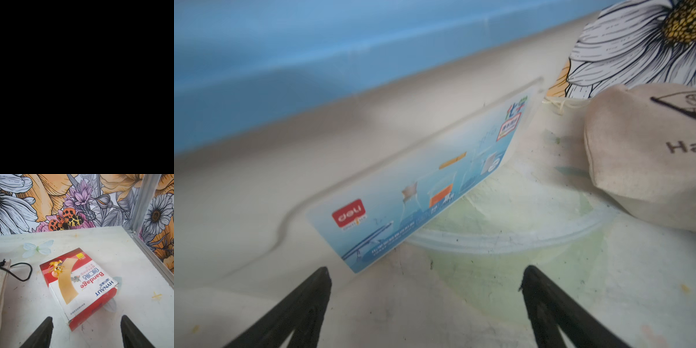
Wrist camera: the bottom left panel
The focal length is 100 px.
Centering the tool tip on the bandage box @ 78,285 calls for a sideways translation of 1.4 centimeters to the left.
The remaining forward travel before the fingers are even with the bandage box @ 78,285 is 8.1 centimeters.
